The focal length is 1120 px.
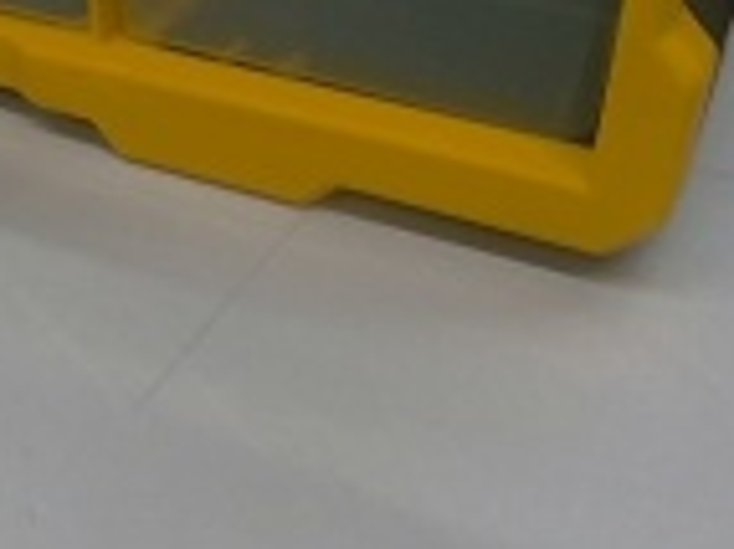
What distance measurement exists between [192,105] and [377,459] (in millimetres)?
97

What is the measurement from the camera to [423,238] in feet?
0.820

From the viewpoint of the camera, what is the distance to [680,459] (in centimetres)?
20.3

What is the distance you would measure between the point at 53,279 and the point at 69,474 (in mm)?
56

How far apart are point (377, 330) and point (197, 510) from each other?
58mm

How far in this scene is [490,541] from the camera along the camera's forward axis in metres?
0.184

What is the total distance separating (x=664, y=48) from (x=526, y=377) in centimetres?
6.5

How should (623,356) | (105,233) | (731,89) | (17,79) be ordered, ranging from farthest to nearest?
1. (731,89)
2. (17,79)
3. (105,233)
4. (623,356)

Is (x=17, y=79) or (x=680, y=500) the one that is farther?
(x=17, y=79)

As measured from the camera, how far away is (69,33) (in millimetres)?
264

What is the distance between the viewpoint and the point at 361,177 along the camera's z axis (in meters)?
0.243

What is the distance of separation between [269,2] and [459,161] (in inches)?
2.12

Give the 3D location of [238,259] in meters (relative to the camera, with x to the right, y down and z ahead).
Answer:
(-0.028, -0.003, 0.241)

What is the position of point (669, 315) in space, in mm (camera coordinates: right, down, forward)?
(61, 9, 235)

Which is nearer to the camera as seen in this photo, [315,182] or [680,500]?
[680,500]

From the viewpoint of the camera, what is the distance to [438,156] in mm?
233

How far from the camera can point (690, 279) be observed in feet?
0.801

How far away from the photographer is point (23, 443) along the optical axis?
0.634 ft

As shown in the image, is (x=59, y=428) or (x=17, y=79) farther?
(x=17, y=79)

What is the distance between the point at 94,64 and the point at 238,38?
35 millimetres

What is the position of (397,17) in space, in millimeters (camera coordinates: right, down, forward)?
(6, -52, 230)

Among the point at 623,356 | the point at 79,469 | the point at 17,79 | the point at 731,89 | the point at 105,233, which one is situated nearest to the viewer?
the point at 79,469

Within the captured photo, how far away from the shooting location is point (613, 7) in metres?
0.213
